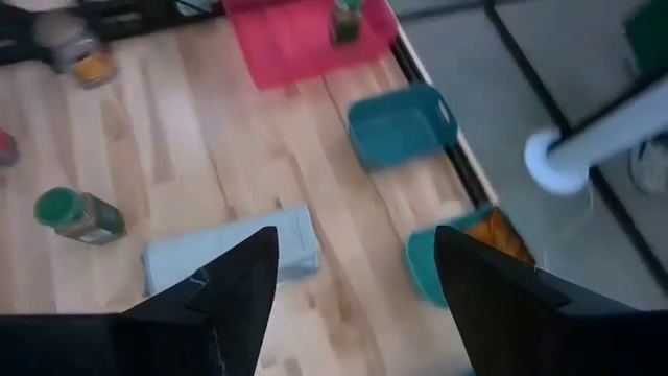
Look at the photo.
My fingers vs the jar near <85, 219>: how far apart, left to right? left 11.4 inches
Along the line the hand is pointing, how far ahead of the fingertips does the jar near <85, 219> lie? about 9.7 inches
